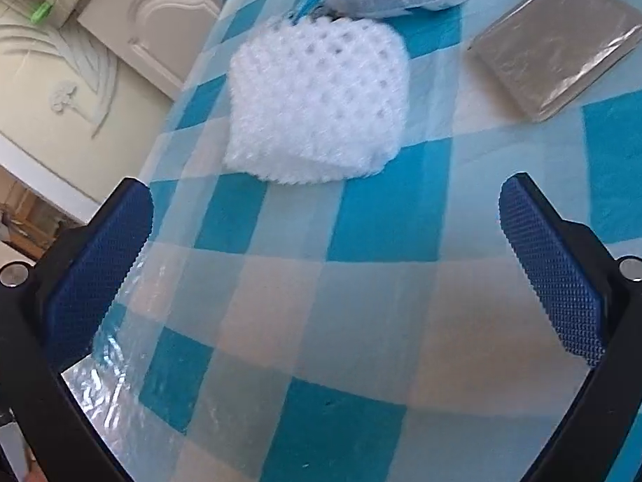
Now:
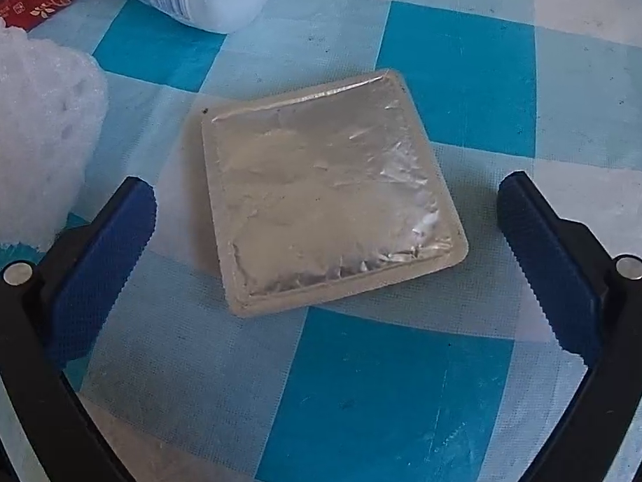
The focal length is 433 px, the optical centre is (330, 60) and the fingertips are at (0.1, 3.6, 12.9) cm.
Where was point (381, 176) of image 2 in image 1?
[587, 14]
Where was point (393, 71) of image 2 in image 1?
out of view
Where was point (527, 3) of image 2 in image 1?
out of view
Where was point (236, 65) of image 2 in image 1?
[477, 18]
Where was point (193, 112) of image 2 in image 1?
[462, 52]
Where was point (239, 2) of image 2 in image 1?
out of view
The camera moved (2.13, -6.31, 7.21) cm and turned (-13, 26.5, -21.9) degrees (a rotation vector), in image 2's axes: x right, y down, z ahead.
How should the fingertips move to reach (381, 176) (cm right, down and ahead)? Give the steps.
In image 1: (587, 14)
Lens distortion: large, but it mostly cancels out here
Corrected for the turn = (587, 14) rotated by (13, -26.5, 21.9) degrees = (385, -20)
Disparity in y = -20 − 176 = -196 px
Pixels from centre = -20 − 60 = -80 px
Depth = (focal length × move down − pixels from centre × move ahead) / disparity = (433 × (-6.31) − (-80) × 7.21) / (-196) = (-2732.23 − (-576.8)) / (-196) = -2155.43 / (-196) = 11.0 cm
Right of the camera ≈ 1.4 cm
Down from the camera ≈ 3.1 cm
Offset = (right, down, depth) − fingertips = (1.4, 3.1, 11.0) − (0.1, 3.6, 12.9) = (1.3, -0.5, -1.9) cm
Between the fingers? maybe
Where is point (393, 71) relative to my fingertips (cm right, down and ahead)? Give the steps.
In image 1: out of view, so can't triangulate
Depth by eye ≈ 13.4 cm
Right of the camera = (x − centre x) × depth / focal length = (393 − 330) × 13.4 / 433 = 1.9 cm
Down from the camera = (y − centre y) × depth / focal length = (71 − 60) × 13.4 / 433 = 0.3 cm
Offset = (right, down, depth) − fingertips = (1.9, 0.3, 13.4) − (0.1, 3.6, 12.9) = (1.8, -3.3, 0.5) cm
Between the fingers? no
